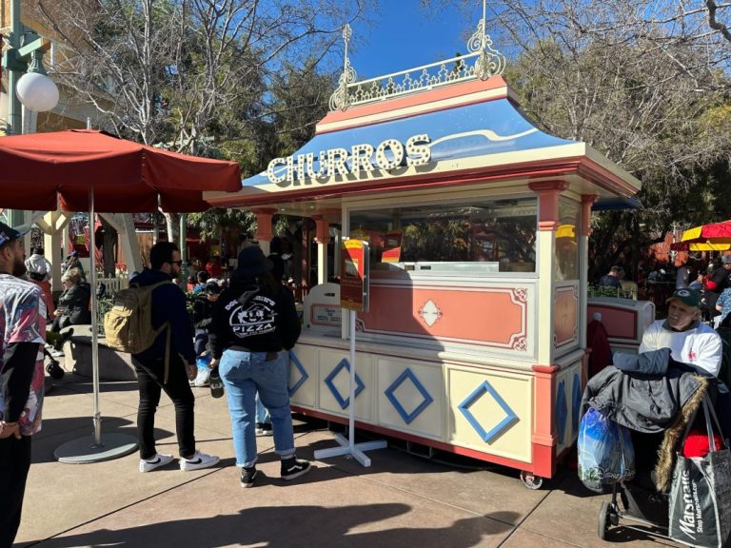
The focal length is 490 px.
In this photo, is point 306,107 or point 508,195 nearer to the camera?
point 508,195

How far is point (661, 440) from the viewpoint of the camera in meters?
2.98

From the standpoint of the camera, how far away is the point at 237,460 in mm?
3701

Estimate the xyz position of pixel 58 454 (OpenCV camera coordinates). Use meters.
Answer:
(-2.66, 1.56, 4.24)

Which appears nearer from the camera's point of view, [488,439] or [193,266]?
[488,439]

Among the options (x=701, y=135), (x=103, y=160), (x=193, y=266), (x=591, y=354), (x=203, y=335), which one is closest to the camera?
(x=103, y=160)

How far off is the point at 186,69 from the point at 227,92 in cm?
204

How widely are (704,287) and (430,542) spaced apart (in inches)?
411

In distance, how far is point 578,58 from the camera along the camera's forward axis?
9.49m

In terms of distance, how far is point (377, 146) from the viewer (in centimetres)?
455

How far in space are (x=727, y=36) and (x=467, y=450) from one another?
535 cm

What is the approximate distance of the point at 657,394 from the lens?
2.83 m

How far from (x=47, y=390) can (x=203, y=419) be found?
2594 mm

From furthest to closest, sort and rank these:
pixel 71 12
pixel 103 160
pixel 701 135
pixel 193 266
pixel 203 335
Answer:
pixel 193 266 > pixel 701 135 > pixel 71 12 > pixel 203 335 > pixel 103 160

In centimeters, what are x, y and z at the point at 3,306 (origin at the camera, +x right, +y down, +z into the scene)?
(-172, 16, 232)

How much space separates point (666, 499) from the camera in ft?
9.70

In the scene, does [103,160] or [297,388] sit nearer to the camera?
[103,160]

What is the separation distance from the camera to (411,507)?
3445 millimetres

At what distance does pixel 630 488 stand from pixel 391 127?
352 cm

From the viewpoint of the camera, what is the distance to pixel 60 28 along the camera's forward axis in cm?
1000

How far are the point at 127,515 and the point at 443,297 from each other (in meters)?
2.84

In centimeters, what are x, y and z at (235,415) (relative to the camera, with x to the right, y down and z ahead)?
(-98, 107, 370)

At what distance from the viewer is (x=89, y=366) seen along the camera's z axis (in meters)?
6.96
